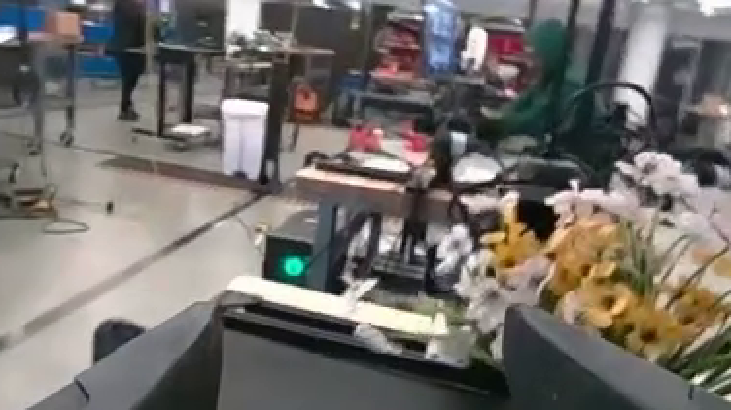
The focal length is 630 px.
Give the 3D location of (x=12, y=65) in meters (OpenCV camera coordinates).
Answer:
(-2.573, -1.022, 4.408)

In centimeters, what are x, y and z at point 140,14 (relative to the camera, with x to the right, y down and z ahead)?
(-192.6, -162.9, 529.3)

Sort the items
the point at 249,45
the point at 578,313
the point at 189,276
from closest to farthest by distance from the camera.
1. the point at 578,313
2. the point at 189,276
3. the point at 249,45

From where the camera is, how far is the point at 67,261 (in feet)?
10.667

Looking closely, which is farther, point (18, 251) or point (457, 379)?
point (18, 251)

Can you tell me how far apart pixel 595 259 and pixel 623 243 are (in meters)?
0.022

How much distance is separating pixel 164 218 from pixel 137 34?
6.787 ft

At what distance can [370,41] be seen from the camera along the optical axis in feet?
16.634

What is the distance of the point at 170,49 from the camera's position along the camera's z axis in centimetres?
537.3

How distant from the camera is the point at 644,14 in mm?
4702

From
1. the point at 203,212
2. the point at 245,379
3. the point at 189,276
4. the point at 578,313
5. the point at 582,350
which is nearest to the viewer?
the point at 582,350

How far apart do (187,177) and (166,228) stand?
1234 mm

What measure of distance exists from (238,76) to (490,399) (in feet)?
16.269

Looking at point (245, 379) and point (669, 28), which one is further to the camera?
point (669, 28)

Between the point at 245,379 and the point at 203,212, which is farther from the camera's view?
the point at 203,212

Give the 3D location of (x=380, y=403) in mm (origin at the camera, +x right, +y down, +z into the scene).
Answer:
(15, 224, 708)

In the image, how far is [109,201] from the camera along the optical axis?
14.196 feet

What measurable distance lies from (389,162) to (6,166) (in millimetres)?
3598

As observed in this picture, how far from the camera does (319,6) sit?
508.4 centimetres

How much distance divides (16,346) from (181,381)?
108.38 inches

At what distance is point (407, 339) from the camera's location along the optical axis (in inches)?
33.27

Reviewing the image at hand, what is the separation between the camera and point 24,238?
3.496 m

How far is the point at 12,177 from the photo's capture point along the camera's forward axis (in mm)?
4370
